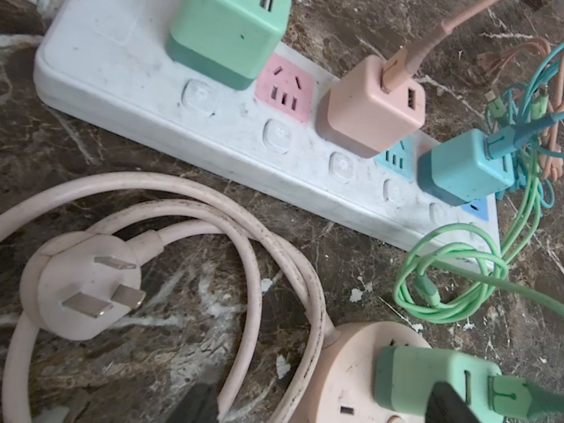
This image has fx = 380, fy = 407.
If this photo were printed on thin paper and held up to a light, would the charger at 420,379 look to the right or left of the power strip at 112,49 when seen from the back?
Left.
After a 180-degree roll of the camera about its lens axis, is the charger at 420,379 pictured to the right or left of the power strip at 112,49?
Left.
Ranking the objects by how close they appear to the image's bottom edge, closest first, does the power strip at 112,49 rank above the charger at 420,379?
No.
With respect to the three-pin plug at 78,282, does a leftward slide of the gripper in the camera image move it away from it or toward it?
Toward it.
